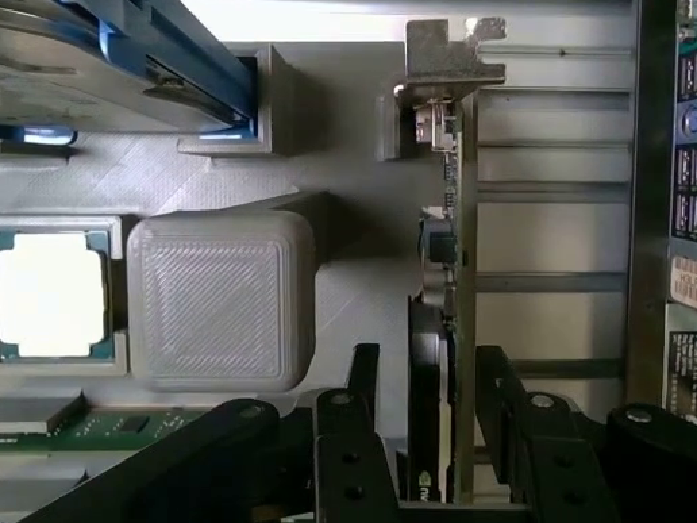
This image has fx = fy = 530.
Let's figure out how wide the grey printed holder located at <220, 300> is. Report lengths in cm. 2.9 centimeters
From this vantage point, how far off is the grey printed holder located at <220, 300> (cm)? 8.3 centimeters
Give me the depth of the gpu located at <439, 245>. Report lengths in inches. 5.9 inches
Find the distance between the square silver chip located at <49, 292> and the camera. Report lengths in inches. 8.2 inches
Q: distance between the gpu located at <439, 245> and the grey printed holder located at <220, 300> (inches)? 3.1 inches
